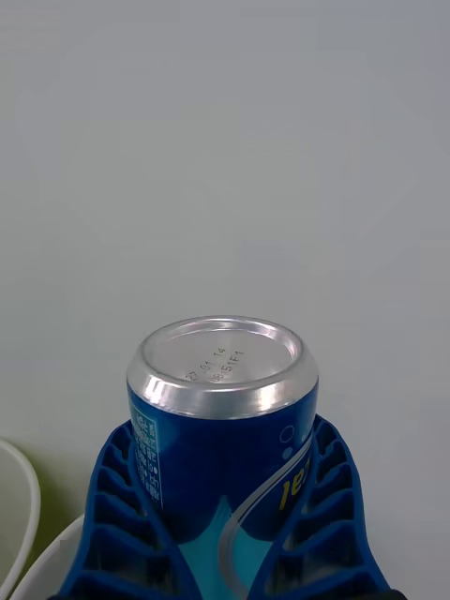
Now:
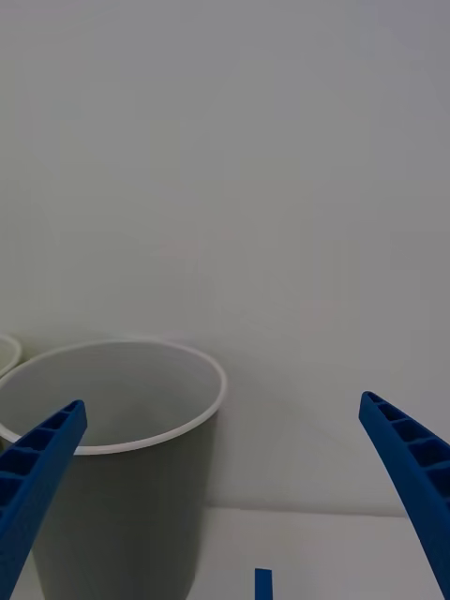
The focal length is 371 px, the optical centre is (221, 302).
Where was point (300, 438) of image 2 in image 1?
out of view
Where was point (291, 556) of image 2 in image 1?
out of view
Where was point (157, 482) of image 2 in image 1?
out of view
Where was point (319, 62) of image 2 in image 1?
out of view
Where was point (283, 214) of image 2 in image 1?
out of view
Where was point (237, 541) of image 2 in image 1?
out of view
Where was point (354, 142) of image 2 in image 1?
out of view
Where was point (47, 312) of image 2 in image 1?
[81, 426]
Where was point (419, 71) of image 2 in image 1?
out of view
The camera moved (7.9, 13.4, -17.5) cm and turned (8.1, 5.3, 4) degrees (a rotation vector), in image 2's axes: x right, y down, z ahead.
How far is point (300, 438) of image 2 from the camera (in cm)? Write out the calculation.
Match in image 1: out of view, so can't triangulate
Depth ≈ 47.0 cm
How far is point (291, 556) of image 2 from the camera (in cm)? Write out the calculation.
Match in image 1: out of view, so can't triangulate
Depth ≈ 42.5 cm
